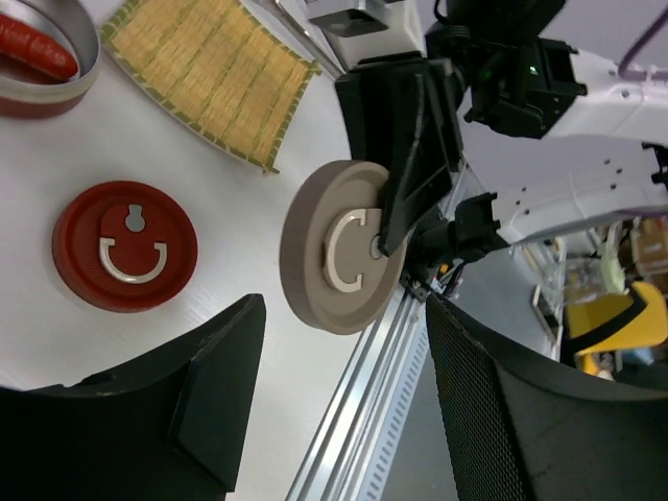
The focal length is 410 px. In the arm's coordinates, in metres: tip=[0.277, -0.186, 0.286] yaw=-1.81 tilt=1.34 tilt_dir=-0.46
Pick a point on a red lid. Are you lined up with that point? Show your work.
Red lid: at (123, 237)
Going straight down, the gripper lands at: (124, 365)
Offset right in the image: about -0.026 m
Offset up in the image: about 0.103 m
Image right, in the arm's axes = (cos(yaw), sin(yaw)) = (cos(-1.81), sin(-1.81)) = (-0.237, -0.972)
Image up, in the arm's axes = (-sin(yaw), cos(yaw)) = (0.972, -0.237)
Move = offset right * image right + offset up * image up = -0.026 * (-0.237, -0.972) + 0.103 * (0.972, -0.237) = (0.106, 0.001) m
Goal = tip + move = (0.277, -0.186) + (0.106, 0.001) = (0.383, -0.185) m
Length of the move = sqrt(0.106^2 + 0.001^2) = 0.106 m
Lined up (within 0.02 m)? 0.106 >= 0.02, so no
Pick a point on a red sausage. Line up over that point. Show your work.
Red sausage: at (24, 44)
Going straight down, the gripper lands at: (124, 365)
Offset right in the image: about -0.130 m
Offset up in the image: about 0.228 m
Image right, in the arm's axes = (cos(yaw), sin(yaw)) = (cos(-1.81), sin(-1.81)) = (-0.237, -0.972)
Image up, in the arm's axes = (-sin(yaw), cos(yaw)) = (0.972, -0.237)
Move = offset right * image right + offset up * image up = -0.130 * (-0.237, -0.972) + 0.228 * (0.972, -0.237) = (0.252, 0.072) m
Goal = tip + move = (0.277, -0.186) + (0.252, 0.072) = (0.529, -0.114) m
Length of the move = sqrt(0.252^2 + 0.072^2) = 0.262 m
Lined up before moving (within 0.02 m)? 0.262 >= 0.02, so no
